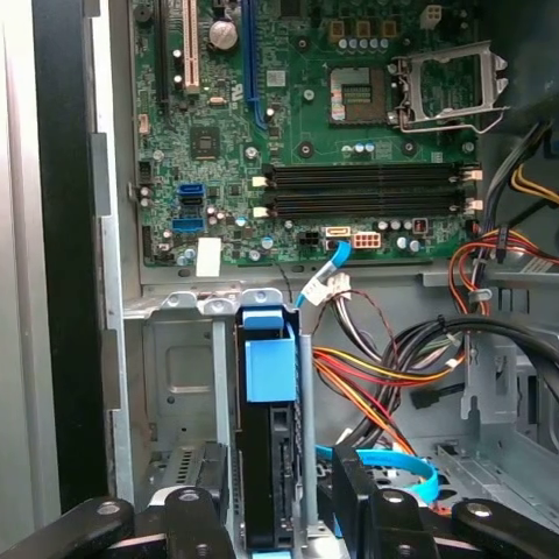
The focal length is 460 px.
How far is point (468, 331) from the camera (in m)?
0.291
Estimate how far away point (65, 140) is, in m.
0.169
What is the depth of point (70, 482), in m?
0.175
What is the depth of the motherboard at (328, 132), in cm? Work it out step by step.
Physical size ≈ 24.0 cm
Opposite edges: (138, 132), (476, 132)
Size in pixels = 476 − 138 = 338 px
Distance = focal length × physical size ÷ size in pixels = 460 × 24.0 ÷ 338 = 32.7 cm
